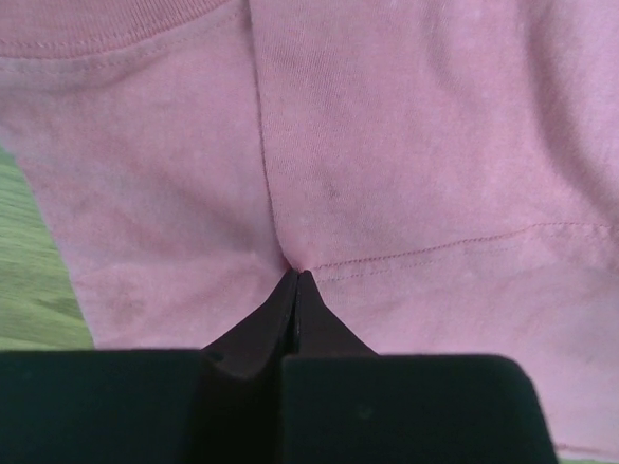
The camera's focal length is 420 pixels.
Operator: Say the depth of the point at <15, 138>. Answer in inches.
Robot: 5.1
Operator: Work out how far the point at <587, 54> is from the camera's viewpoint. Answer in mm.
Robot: 125
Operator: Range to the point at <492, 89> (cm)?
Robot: 13.6
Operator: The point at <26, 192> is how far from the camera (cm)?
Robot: 14.3
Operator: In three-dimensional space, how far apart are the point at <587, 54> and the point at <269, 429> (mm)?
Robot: 141
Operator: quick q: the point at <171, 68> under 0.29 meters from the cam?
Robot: yes
